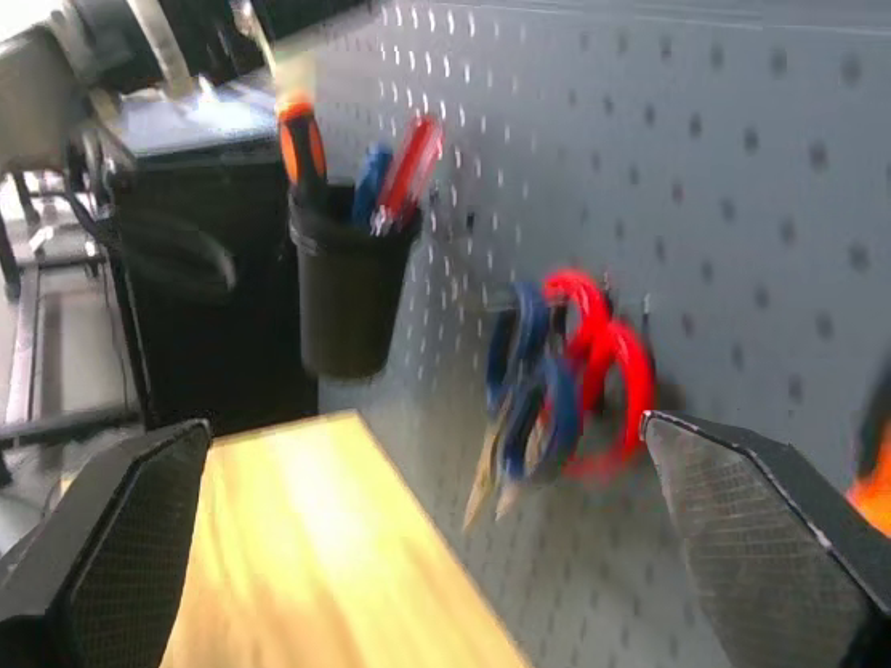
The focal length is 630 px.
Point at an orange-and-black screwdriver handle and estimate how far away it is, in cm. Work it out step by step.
Pixel: (302, 143)
Endpoints: (282, 158), (323, 148)
Apparent size = √((323 − 282)² + (158 − 148)²) = 42 px
True size ≈ 2.4 cm
Distance from the camera = focal length × true size / apparent size = 630 × 2.4 / 42 = 36.0 cm
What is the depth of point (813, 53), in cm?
18.3
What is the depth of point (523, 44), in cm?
30.5
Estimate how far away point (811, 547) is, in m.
0.068
